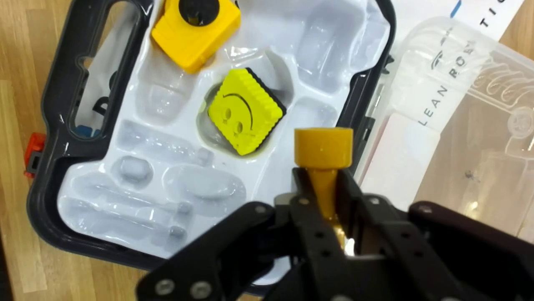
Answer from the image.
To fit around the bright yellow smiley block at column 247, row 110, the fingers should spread 0.05 metres.
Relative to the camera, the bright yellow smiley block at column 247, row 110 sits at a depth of 0.23 metres.
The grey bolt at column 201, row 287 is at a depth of 0.09 metres.
